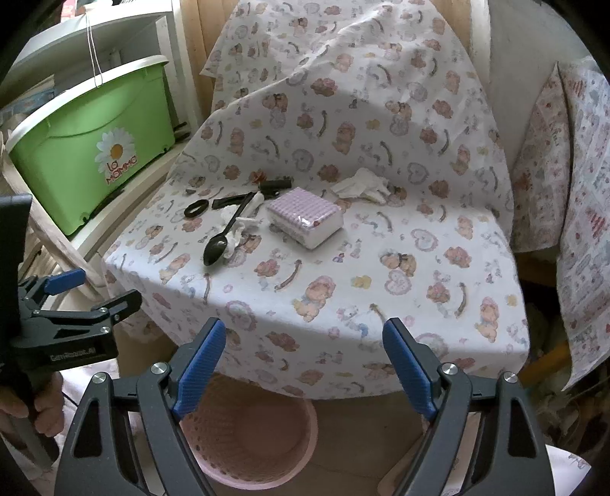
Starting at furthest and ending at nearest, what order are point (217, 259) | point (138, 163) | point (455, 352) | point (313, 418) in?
point (138, 163) > point (313, 418) > point (217, 259) > point (455, 352)

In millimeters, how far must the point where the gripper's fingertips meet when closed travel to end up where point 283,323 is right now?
68

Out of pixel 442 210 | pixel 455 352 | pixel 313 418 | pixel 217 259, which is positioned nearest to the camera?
pixel 455 352

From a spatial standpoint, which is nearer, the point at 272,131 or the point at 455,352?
the point at 455,352

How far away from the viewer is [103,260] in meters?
0.273

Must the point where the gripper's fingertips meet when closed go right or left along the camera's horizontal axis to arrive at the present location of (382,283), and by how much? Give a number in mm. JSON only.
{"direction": "right", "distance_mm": 70}

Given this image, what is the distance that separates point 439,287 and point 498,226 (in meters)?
0.164

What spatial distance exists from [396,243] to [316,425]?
0.931 feet

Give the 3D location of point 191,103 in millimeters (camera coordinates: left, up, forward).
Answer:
(296, 399, 463)

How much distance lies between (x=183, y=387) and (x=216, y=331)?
0.037 m

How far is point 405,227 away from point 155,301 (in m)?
0.333

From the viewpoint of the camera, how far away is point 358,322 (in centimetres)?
18.1

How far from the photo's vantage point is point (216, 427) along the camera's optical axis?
36.7 cm

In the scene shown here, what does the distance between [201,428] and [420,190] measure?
0.557 meters

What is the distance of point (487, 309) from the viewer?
169 mm

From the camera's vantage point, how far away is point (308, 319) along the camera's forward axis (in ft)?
0.620

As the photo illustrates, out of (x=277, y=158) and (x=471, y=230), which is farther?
(x=277, y=158)

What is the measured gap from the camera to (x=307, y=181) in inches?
13.29

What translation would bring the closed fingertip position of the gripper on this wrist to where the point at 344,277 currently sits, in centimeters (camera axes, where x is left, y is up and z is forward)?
(-3.5, 1.7, 8.6)

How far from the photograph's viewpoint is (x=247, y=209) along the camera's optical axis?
0.952ft

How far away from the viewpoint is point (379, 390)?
24.2 cm

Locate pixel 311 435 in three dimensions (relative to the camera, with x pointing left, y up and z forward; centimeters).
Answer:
(-1.0, -26.8, 27.9)

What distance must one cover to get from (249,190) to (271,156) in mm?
64

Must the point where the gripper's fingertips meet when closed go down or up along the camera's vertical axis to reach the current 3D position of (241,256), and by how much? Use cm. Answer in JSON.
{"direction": "up", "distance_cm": 3.7}

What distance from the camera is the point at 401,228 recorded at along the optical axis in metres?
0.253

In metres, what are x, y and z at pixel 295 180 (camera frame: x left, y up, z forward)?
(0.015, 0.116, 0.344)

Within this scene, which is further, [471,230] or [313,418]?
[313,418]
